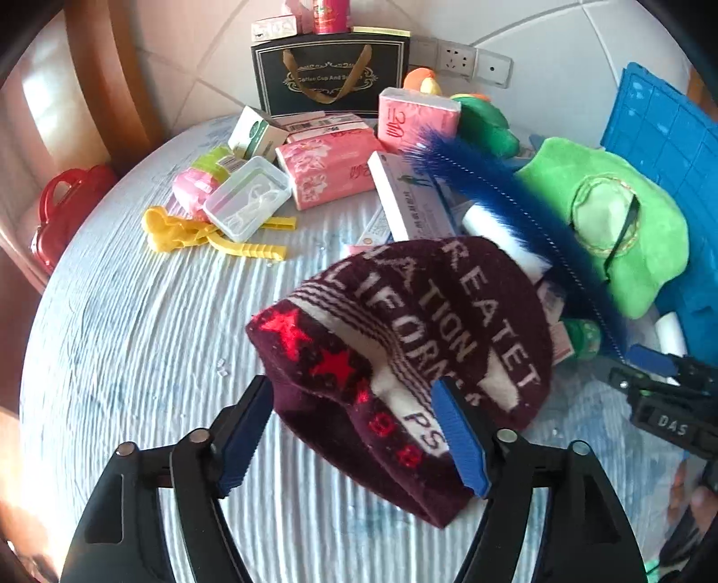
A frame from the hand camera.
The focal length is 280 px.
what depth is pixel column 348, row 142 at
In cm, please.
27.6
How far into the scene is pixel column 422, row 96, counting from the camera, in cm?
23.9
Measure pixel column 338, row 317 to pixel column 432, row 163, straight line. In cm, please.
19.3
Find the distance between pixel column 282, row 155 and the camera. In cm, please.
27.4
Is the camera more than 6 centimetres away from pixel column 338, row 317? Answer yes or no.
Yes
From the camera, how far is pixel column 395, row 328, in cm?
14.2
